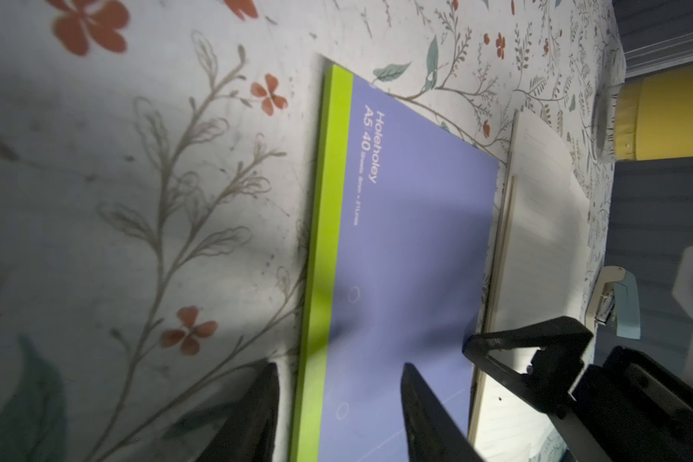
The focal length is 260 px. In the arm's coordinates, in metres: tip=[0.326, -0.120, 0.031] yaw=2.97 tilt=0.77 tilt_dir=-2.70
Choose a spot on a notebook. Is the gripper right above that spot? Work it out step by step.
Notebook: at (406, 183)
Where the gripper would land: (318, 361)
Error right in the image ~ 0.052 m
Error up in the image ~ 0.070 m
Image right, in the arm's axes = (cos(yaw), sin(yaw)) = (cos(2.97), sin(2.97)) = (-0.985, 0.171)
Image up, in the arm's axes = (-sin(yaw), cos(yaw)) = (-0.171, -0.985)
Move = error right * image right + error up * image up = 0.052 * (-0.985, 0.171) + 0.070 * (-0.171, -0.985) = (-0.063, -0.060) m
Goal = tip + move = (0.326, -0.120) + (-0.063, -0.060) = (0.263, -0.180) m
Length of the move = sqrt((-0.063)**2 + (-0.060)**2) = 0.087 m
Lined up (within 0.02 m)? 0.087 >= 0.02, so no
